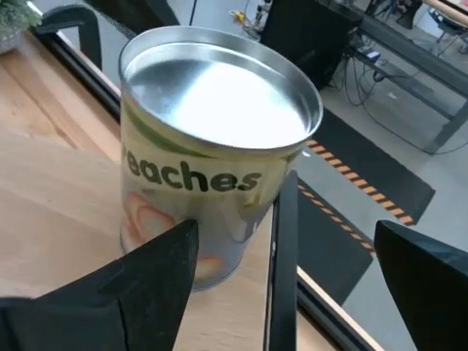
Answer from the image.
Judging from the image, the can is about 4 in long.
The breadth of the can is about 2 in.
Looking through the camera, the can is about 4 in away.
